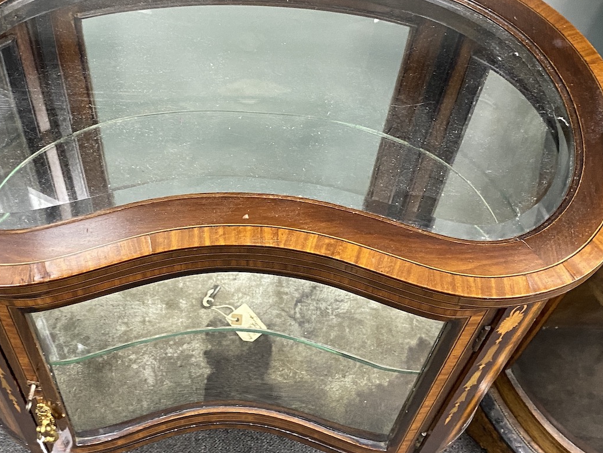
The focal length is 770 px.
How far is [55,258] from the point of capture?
19.9 inches

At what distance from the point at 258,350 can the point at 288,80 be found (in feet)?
0.85

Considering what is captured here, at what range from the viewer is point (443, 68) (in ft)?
2.39

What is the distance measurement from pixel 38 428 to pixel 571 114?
0.53 m

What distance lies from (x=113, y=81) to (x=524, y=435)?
67 cm

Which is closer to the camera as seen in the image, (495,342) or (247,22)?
(495,342)

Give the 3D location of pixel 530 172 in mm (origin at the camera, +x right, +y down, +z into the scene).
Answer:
(183, -43, 637)

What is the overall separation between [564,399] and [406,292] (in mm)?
522

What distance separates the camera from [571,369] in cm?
95

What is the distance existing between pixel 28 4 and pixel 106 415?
0.39 meters

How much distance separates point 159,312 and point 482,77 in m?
0.36

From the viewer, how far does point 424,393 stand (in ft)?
2.19

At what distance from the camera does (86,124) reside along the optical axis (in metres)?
0.71

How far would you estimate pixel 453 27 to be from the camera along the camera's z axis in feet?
2.38

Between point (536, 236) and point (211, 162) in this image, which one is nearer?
point (536, 236)

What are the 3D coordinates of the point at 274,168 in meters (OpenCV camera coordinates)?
(-0.03, -0.05, 0.69)

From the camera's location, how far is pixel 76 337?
63 cm

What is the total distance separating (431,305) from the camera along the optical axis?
0.55 meters

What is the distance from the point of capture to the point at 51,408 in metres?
0.67

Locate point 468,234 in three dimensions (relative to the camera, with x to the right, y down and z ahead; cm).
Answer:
(12, 1, 58)
